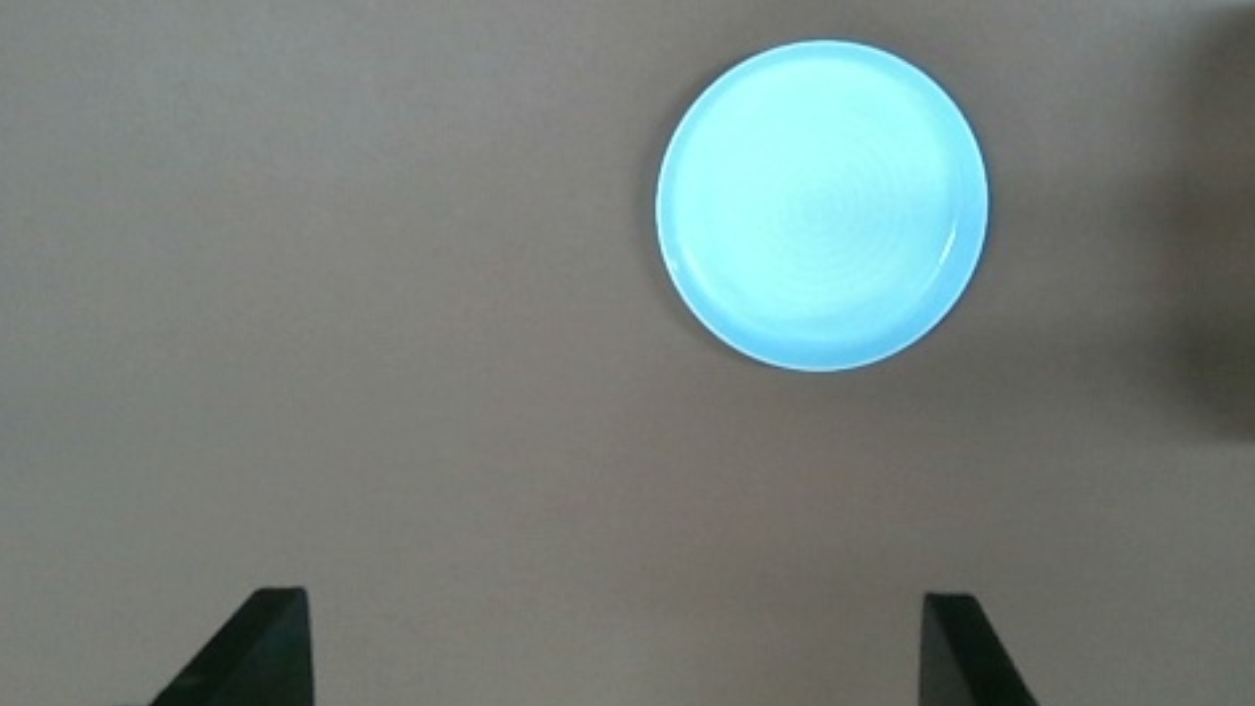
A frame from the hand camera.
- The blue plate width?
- Just about 187 mm.
